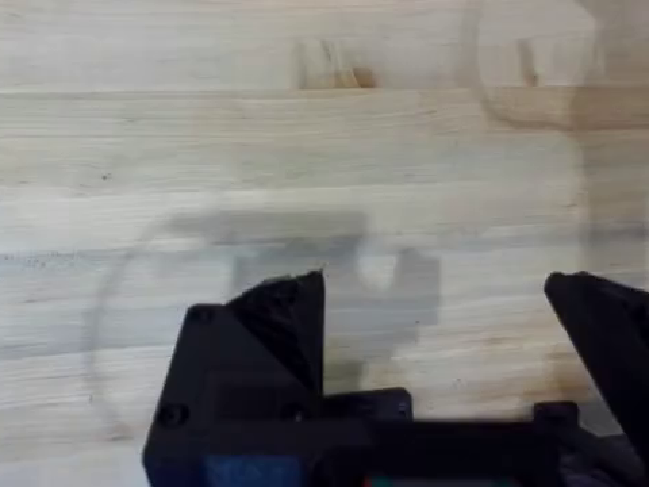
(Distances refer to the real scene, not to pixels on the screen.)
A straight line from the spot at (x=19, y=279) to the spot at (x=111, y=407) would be 138 millimetres long.
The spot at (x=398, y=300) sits 473 millimetres from the camera.
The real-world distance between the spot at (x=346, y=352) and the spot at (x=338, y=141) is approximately 200 millimetres.
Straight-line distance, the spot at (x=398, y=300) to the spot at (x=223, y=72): 267 millimetres.
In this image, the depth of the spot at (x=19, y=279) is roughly 429 millimetres.
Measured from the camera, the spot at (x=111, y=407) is 439 millimetres away.
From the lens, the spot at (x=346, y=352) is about 467 millimetres away.
